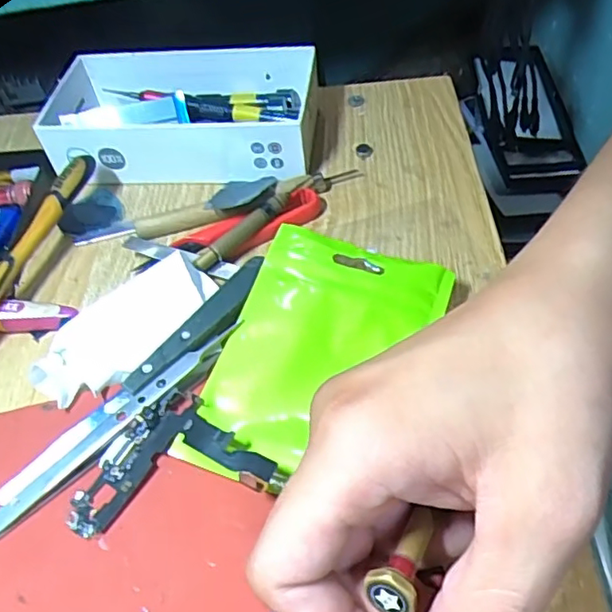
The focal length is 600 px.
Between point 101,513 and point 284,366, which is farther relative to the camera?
point 284,366

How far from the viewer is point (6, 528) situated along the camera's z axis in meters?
0.222

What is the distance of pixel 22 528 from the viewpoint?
223 mm

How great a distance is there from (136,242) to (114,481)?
0.425 feet

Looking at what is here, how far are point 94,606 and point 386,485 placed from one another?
0.121 m

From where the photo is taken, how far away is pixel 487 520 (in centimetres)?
15.3

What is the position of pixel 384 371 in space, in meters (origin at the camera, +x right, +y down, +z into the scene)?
(0.022, 0.018, 0.169)

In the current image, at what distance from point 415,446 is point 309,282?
127 mm

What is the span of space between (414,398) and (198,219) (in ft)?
0.666

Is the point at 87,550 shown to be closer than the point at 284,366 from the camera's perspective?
Yes

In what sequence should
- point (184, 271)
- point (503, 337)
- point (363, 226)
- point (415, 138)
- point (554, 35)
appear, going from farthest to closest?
1. point (554, 35)
2. point (415, 138)
3. point (363, 226)
4. point (184, 271)
5. point (503, 337)

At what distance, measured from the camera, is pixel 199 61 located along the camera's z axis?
0.378 meters

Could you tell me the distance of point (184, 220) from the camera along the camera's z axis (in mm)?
325

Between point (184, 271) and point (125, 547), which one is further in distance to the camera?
point (184, 271)

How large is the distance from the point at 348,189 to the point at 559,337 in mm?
199

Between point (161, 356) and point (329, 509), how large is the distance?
0.124 meters

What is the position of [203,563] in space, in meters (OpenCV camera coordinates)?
(-0.036, 0.090, 0.211)

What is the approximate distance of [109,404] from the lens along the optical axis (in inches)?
9.71

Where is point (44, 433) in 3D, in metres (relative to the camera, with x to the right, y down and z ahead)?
(-0.108, 0.053, 0.248)

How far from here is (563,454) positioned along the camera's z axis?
0.491ft

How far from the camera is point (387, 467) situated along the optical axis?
5.98 inches

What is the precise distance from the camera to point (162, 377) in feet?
0.816

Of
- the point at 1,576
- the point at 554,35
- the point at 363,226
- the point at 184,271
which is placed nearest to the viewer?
the point at 1,576
